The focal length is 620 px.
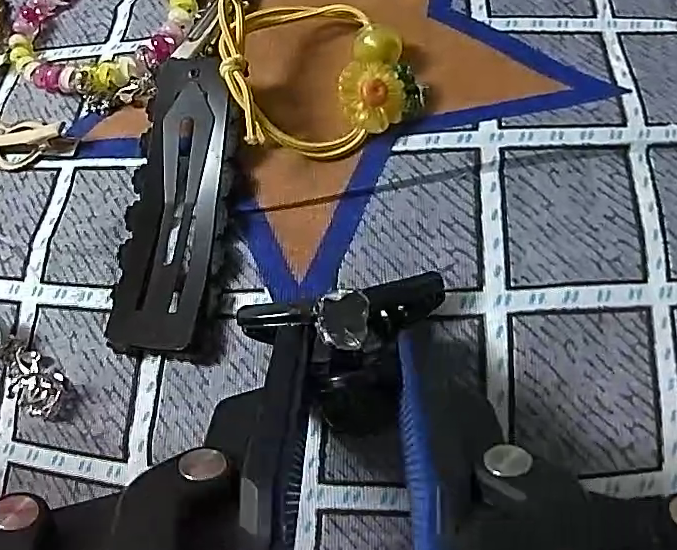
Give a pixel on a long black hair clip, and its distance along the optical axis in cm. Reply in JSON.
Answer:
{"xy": [175, 212], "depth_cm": 14.7}

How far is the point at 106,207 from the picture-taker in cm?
15.7

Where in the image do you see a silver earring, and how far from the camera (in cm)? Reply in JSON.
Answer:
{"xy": [25, 362], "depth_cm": 14.0}

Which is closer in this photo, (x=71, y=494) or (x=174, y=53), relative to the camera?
(x=71, y=494)

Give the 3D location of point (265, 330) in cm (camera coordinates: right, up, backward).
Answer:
(-1.6, -1.2, -13.2)

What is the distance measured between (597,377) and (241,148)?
104 mm

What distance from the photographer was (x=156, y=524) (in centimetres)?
7.1

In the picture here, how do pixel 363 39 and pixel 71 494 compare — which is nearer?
pixel 71 494

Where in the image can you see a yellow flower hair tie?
(367, 91)

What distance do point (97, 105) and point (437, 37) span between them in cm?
10.3

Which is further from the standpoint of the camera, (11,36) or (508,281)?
(11,36)

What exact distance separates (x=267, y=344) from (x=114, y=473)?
0.048 m

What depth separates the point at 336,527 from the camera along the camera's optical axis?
0.397 feet

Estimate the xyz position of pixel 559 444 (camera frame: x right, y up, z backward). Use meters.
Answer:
(0.046, -0.037, -0.121)

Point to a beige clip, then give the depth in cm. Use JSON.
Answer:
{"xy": [4, 141], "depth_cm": 16.9}

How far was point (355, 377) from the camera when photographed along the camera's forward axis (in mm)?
122

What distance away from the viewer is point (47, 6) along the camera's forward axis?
189 millimetres

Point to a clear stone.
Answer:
[344, 322]

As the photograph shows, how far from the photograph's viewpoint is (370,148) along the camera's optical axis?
0.152 meters

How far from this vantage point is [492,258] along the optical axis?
0.137m

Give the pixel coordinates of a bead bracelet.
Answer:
(96,12)

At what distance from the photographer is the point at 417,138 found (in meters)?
0.151

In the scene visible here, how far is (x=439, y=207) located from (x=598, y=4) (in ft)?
0.283
